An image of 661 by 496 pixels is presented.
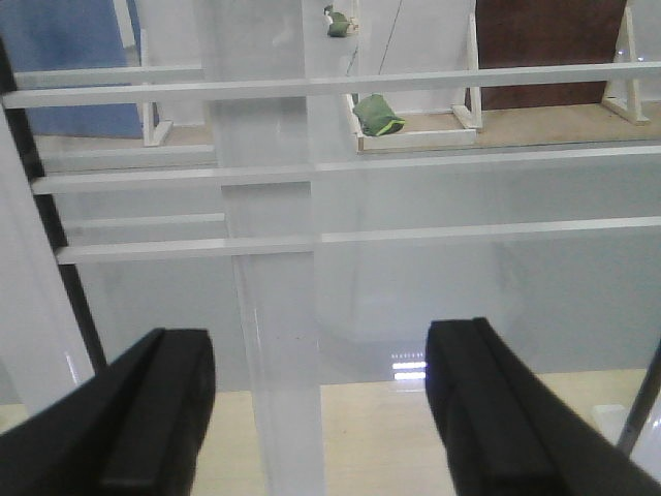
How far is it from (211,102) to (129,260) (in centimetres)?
15.8

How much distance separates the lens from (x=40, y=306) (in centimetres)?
50.7

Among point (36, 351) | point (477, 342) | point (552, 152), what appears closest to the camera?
point (477, 342)

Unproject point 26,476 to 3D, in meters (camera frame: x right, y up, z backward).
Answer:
(-0.037, -0.032, -0.066)

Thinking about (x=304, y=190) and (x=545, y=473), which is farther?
(x=304, y=190)

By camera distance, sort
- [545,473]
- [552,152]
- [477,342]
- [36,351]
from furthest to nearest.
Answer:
[36,351]
[552,152]
[477,342]
[545,473]

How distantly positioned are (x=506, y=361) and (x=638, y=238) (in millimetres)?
421

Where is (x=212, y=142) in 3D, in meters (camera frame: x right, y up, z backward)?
(-0.088, 0.071, -0.433)

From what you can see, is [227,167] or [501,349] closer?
[501,349]

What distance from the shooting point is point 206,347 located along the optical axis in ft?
0.36

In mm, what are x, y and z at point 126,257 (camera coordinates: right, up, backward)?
(-166, -28, -450)

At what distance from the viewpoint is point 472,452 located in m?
0.08

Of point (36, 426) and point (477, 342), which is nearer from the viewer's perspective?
point (36, 426)

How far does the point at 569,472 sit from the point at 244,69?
37.3 centimetres

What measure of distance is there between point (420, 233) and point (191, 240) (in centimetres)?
20.2

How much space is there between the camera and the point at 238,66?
0.40 metres

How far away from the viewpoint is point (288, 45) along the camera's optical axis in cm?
43.1

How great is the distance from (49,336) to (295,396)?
0.847ft

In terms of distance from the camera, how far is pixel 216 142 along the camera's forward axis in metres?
0.42

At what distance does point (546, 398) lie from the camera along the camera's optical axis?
0.295 feet

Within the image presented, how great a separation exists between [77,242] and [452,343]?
1.430 ft

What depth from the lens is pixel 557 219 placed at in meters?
0.43

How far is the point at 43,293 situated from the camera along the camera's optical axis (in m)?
0.50
